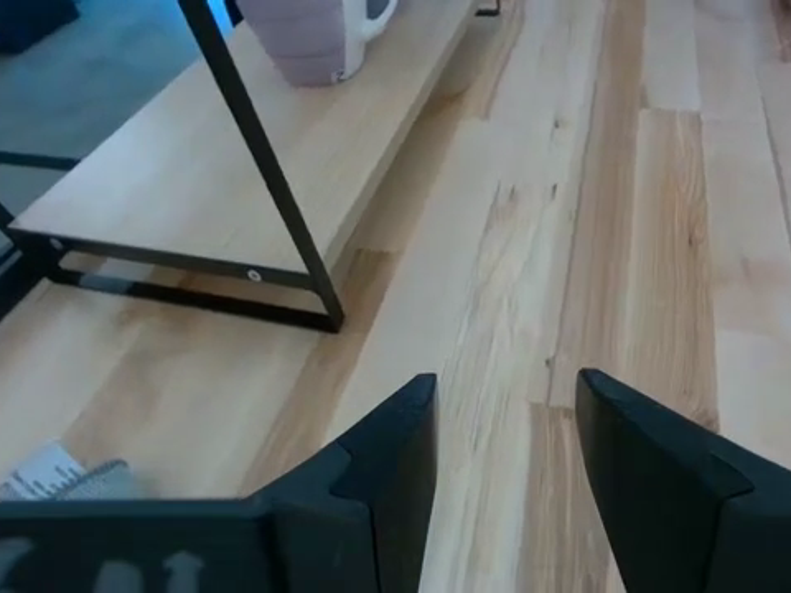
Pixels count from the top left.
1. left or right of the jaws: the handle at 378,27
Left
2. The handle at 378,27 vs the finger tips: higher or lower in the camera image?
Higher
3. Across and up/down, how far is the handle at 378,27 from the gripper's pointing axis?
Left by 2.5 inches; up by 4.3 inches
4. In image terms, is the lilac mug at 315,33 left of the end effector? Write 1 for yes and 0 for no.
1
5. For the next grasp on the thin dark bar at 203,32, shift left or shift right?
Left
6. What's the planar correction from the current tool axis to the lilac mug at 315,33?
Left by 3.9 inches; up by 4.0 inches
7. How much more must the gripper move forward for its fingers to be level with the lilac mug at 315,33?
11.0 inches
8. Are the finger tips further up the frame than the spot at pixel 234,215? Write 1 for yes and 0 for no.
0
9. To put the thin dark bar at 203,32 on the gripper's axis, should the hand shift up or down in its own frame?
Up
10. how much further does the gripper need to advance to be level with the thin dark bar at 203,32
3.5 inches
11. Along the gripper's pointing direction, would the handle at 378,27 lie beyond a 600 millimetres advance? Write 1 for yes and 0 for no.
0
